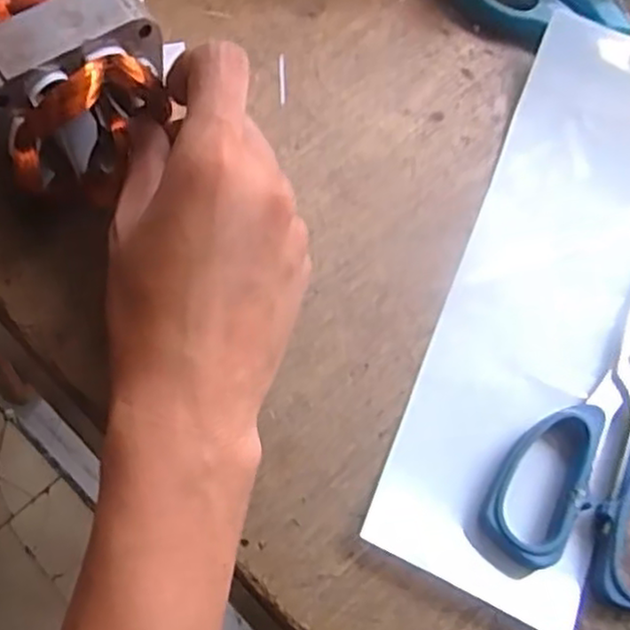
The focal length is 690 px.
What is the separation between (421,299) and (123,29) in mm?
171

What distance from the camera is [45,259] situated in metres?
0.316

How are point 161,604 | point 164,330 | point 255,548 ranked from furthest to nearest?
point 255,548, point 164,330, point 161,604

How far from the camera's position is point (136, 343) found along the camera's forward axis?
239mm

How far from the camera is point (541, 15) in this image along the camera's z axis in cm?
41.3

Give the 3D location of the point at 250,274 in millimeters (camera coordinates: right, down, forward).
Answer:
(-24, -12, 246)

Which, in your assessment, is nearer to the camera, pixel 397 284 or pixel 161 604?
pixel 161 604

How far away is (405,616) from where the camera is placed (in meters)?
0.277

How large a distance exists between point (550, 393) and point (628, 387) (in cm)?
3.2

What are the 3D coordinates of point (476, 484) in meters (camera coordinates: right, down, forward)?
(0.069, 0.076, 0.309)

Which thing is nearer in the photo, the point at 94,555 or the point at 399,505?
the point at 94,555

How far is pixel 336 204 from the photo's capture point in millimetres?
359

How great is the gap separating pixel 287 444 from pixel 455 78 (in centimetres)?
21.6

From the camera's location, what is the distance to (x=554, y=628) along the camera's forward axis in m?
0.279

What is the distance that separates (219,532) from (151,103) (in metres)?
0.181

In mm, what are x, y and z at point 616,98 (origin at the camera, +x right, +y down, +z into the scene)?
(145, -102, 407)

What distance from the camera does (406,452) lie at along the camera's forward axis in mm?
309

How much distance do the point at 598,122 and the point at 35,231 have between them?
284 millimetres

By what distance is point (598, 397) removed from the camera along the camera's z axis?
0.332 metres

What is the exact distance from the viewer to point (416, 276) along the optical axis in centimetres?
34.8

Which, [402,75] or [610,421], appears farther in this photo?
[402,75]

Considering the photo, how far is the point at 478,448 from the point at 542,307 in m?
0.077

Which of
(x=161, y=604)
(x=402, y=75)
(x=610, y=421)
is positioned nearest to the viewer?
(x=161, y=604)
